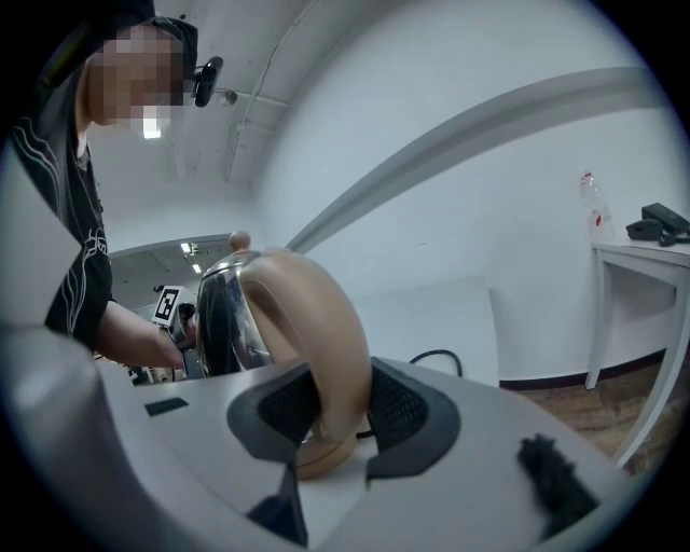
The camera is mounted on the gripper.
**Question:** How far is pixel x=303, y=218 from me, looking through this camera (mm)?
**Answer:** 1388mm.

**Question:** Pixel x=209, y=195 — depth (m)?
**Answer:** 1.949m.

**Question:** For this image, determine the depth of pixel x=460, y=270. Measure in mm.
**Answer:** 739mm.

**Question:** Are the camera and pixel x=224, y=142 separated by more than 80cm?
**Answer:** Yep.

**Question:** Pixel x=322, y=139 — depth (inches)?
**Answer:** 41.0in.

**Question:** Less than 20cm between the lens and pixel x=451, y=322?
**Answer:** Nope.

